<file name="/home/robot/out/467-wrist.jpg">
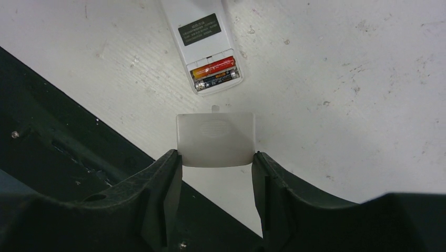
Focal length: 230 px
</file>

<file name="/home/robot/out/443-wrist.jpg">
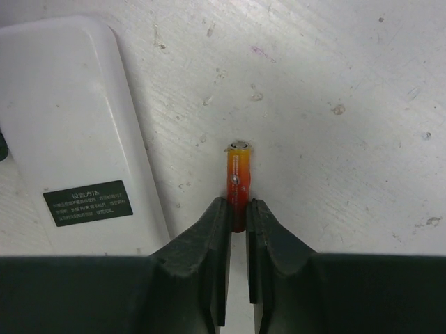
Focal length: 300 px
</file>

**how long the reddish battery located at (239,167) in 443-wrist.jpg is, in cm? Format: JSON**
{"result_cm": 4}

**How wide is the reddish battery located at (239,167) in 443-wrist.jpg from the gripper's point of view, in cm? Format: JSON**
{"result_cm": 1}

